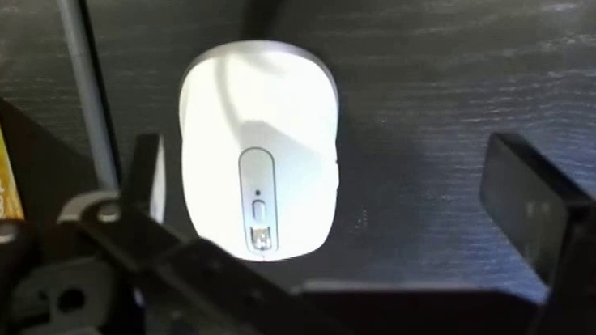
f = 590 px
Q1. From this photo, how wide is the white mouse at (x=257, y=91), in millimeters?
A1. 56 mm

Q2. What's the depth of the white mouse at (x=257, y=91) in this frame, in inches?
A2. 8.3 in

